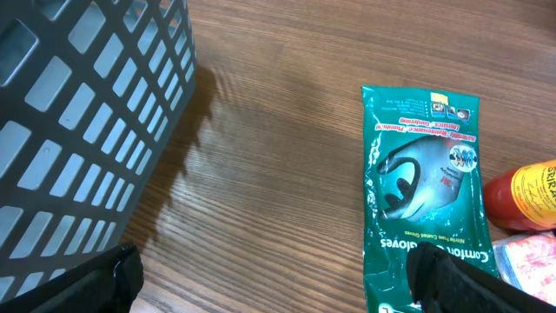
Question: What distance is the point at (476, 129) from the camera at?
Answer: Roughly 12.7 inches from the viewpoint.

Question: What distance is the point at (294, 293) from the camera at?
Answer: Roughly 11.0 inches from the viewpoint.

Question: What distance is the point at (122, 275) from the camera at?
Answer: Roughly 3.3 inches from the viewpoint.

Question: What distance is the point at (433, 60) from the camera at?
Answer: Roughly 14.7 inches from the viewpoint.

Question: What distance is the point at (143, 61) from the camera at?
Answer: Roughly 8.1 inches from the viewpoint.

